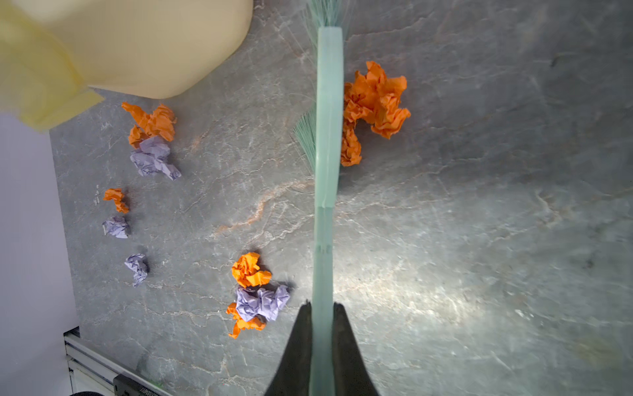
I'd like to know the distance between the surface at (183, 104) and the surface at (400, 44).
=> 24.5cm.
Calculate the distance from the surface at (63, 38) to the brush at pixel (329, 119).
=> 19.6cm.
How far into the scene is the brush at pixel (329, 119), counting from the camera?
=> 8.3cm.
